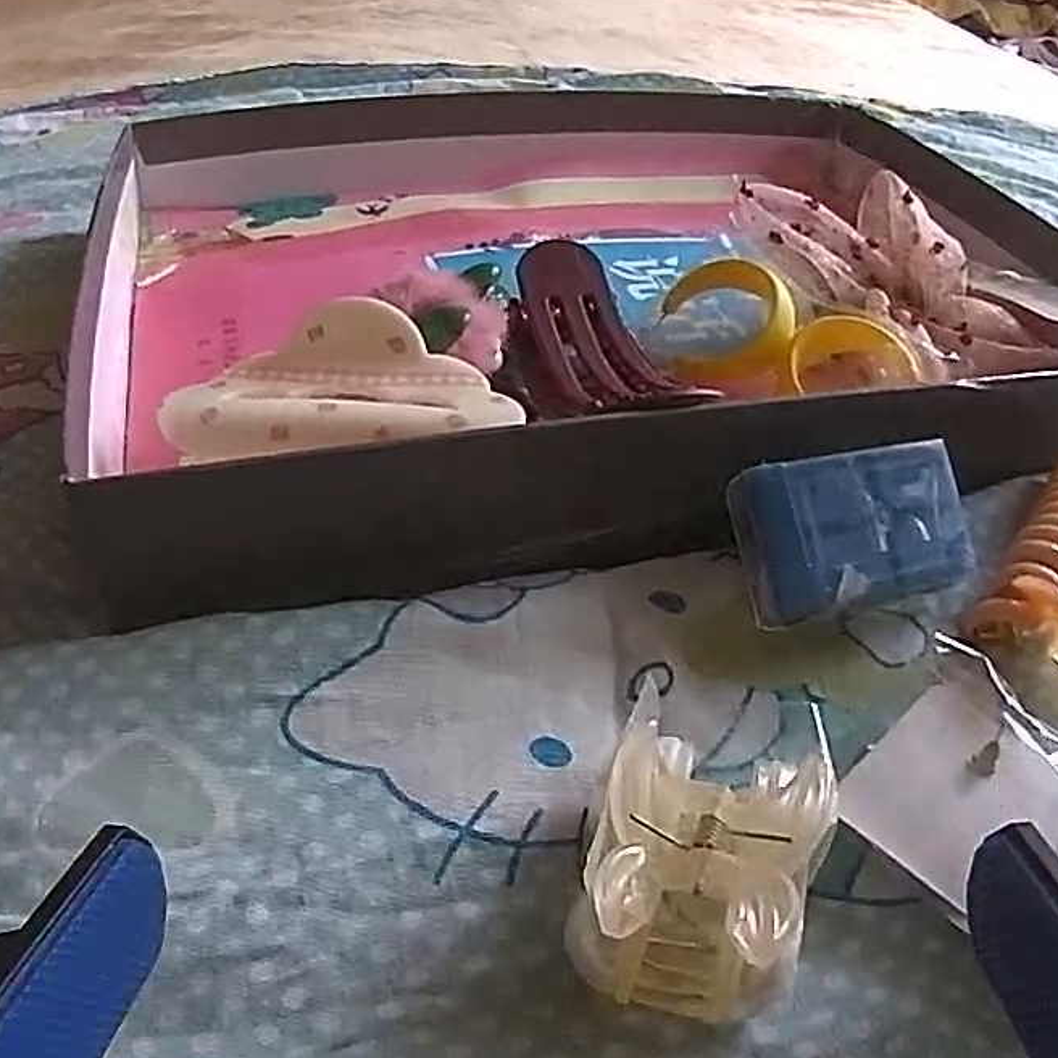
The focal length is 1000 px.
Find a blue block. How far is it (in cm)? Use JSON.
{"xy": [844, 534], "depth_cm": 18.0}
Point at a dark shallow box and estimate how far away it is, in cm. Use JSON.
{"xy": [378, 520], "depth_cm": 17.7}
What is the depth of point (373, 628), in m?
0.178
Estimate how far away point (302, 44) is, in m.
0.538
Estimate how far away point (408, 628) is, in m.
0.179
